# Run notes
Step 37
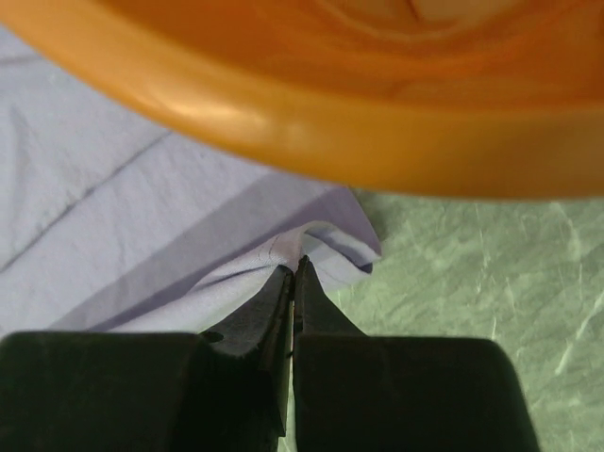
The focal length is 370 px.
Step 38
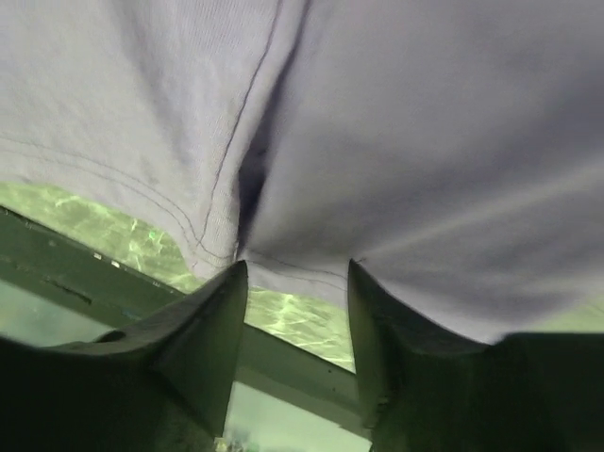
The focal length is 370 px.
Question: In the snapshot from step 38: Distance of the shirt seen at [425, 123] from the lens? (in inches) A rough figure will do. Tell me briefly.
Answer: 4 in, roughly.

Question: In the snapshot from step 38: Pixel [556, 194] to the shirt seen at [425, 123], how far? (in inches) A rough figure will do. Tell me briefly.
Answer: That's roughly 2 in.

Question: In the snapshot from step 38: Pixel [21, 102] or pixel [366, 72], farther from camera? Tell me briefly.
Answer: Pixel [21, 102] sits farther back.

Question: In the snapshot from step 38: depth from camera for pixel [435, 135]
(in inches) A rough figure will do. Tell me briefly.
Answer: 4 in, roughly.

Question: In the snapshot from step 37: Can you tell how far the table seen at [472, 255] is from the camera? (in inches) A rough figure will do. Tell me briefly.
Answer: Roughly 8 in.

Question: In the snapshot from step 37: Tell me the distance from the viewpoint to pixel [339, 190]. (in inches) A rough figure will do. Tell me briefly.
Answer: Around 8 in.

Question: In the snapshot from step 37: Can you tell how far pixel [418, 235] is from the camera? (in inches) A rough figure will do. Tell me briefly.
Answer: About 8 in.

